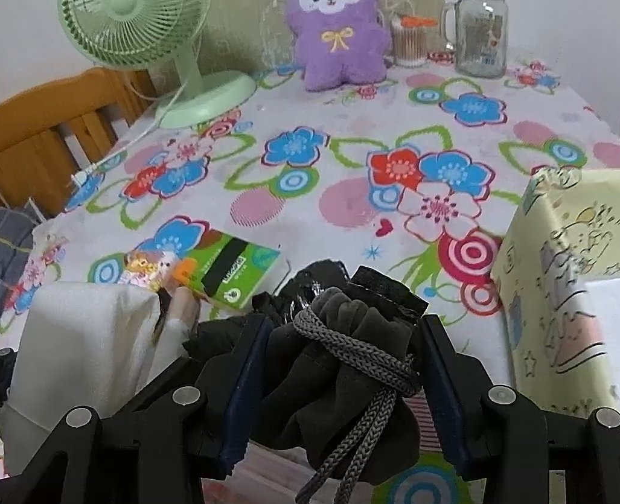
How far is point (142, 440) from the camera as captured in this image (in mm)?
63

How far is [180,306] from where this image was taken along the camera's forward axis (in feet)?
0.860

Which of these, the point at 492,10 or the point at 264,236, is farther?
the point at 492,10

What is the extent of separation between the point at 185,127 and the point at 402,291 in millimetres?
497

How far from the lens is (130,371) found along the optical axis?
105mm

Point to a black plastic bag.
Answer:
[319,279]

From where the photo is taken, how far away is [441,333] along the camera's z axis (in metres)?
0.099

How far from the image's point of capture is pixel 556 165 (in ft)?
0.990

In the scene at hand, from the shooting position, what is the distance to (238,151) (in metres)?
0.424

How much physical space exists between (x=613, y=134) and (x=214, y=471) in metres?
0.497

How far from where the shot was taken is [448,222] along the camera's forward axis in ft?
0.930

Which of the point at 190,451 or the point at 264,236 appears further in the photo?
the point at 264,236

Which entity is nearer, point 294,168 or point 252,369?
point 252,369

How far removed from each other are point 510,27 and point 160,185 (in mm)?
625

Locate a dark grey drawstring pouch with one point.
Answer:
[340,384]

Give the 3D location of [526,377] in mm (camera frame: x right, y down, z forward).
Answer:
(108, 66, 159)

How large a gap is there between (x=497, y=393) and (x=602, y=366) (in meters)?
0.056

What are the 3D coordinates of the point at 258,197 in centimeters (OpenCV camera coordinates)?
(-5.0, -5.2, 35.4)

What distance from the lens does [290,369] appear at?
11.1cm
